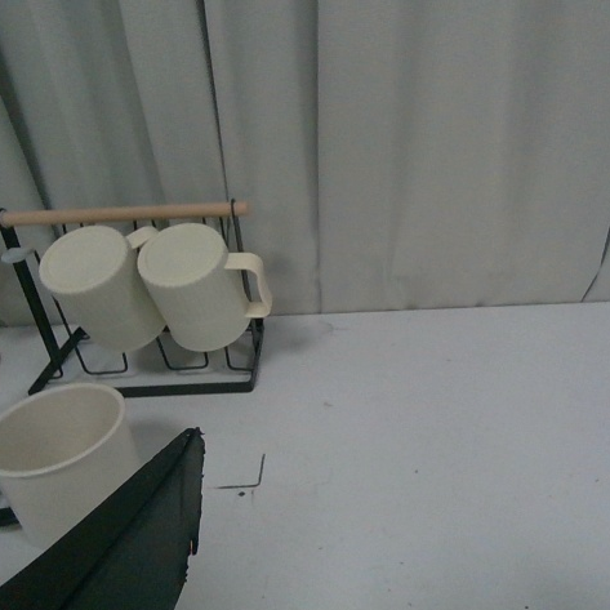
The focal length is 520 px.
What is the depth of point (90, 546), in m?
0.069
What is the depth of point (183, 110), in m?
0.488
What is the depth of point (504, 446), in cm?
45.3
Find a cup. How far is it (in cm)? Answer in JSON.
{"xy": [87, 267], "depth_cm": 42.9}
